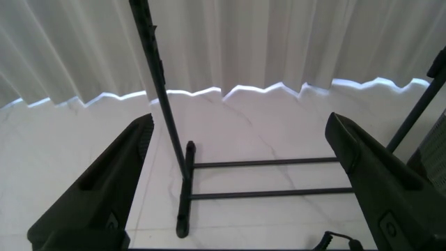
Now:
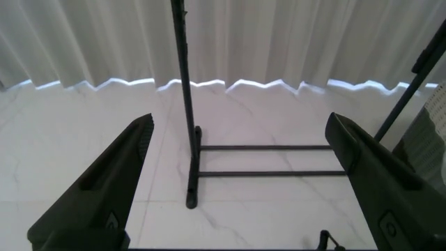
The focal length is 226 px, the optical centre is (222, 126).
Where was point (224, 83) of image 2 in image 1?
[220, 90]
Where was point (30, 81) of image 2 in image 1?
[21, 99]
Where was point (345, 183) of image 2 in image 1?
[353, 200]
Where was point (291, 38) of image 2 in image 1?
[289, 38]
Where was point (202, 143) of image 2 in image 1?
[195, 161]
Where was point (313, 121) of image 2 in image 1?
[317, 128]
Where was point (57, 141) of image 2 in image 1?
[45, 165]
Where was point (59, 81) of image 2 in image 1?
[49, 98]
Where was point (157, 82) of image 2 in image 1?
[150, 95]
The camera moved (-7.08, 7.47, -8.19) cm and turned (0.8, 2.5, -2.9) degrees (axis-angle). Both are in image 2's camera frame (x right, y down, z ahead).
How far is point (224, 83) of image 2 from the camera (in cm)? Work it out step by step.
Same point in image 1: (220, 90)
Lens distortion: small
Without the rotation = (220, 90) rotated by (-0.8, -2.5, 2.9) degrees = (212, 93)
Disparity in x = 212 - 224 = -12 px
Pixels from centre = 212 - 222 = -10 px
Depth = (focal length × move right - pixels from centre × move ahead) / disparity = (226 × (-7.08) - (-10) × (-8.19)) / (-12) = (-1600.08 - 81.9) / (-12) = -1681.98 / (-12) = 140.2 cm
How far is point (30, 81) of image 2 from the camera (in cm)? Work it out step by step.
Same point in image 1: (21, 99)
Lens distortion: small
Without the rotation = (21, 99) rotated by (-0.8, -2.5, 2.9) degrees = (5, 90)
Disparity in x = 5 - 30 = -25 px
Pixels from centre = 5 - 222 = -217 px
Depth = (focal length × move right - pixels from centre × move ahead) / disparity = (226 × (-7.08) - (-217) × (-8.19)) / (-25) = (-1600.08 - 1777.23) / (-25) = -3377.31 / (-25) = 135.1 cm
